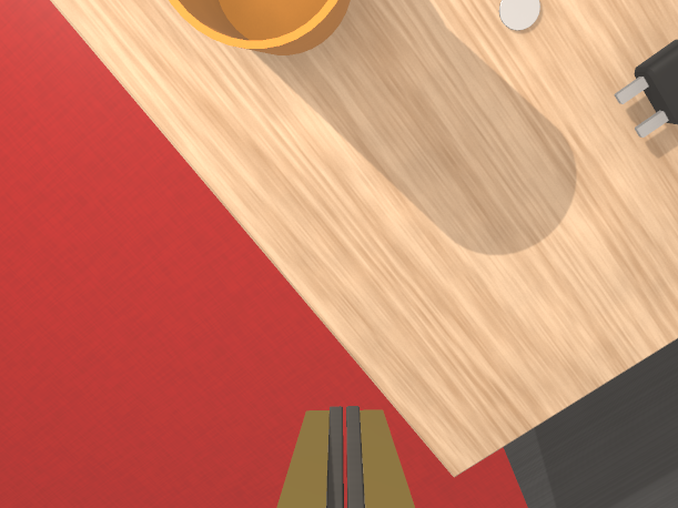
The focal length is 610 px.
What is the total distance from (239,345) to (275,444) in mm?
215

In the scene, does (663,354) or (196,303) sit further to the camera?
(196,303)

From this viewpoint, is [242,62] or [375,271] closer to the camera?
[242,62]

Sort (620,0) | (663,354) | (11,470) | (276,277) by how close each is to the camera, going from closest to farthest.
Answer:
1. (620,0)
2. (663,354)
3. (276,277)
4. (11,470)

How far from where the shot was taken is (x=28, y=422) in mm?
1151

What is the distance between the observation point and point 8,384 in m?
1.128

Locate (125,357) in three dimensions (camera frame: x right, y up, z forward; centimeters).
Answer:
(-39.0, -19.0, 110.8)

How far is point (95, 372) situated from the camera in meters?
1.118

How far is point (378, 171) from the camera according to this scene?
348 millimetres

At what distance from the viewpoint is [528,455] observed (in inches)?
26.33

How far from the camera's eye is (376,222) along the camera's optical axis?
1.170 feet

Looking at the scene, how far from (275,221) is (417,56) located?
0.401 ft

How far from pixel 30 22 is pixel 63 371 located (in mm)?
602

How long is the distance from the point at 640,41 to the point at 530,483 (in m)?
0.471

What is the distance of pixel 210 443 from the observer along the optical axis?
1.158 metres

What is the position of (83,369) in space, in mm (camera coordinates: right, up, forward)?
(-471, -214, 1117)

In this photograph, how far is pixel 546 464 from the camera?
0.641 m

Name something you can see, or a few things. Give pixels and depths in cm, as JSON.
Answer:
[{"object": "plug", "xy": [665, 85], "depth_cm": 31.1}, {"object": "coin", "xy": [519, 9], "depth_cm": 32.0}]
